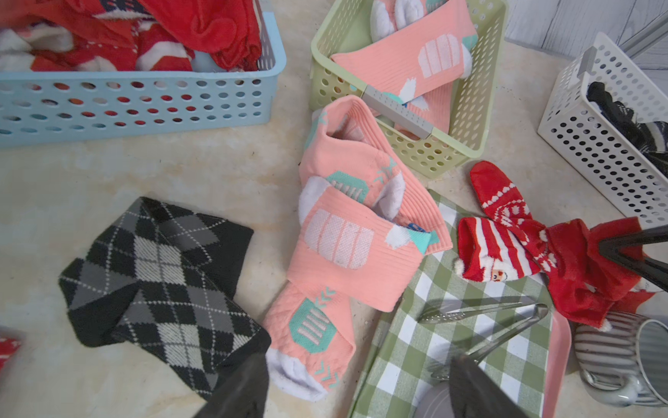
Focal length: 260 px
1. What's the distance to the argyle sock located at [158, 283] from the camera position, in inches?
8.9 inches
2. What's the distance to the point at [529, 145] from the camera position, in inches?
16.8 inches
3. What's the distance to the loose pink socks located at [348, 228] from the camera position, in inches?
8.8 inches
